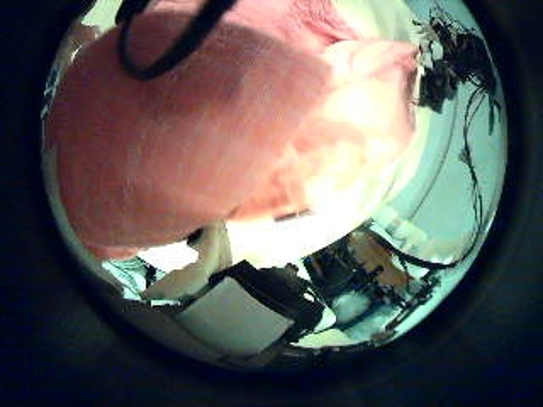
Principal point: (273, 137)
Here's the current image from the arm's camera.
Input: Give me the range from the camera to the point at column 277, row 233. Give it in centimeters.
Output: ~20.7 centimeters.
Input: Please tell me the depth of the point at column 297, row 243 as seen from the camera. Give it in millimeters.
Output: ~250 millimeters.
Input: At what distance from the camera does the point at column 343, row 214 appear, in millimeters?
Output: ~263 millimeters.
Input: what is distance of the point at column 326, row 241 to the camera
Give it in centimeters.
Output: ~30.7 centimeters.
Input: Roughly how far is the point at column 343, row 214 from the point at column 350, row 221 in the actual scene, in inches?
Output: ~3.5 inches.
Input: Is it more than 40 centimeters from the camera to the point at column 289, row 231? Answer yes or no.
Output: No.
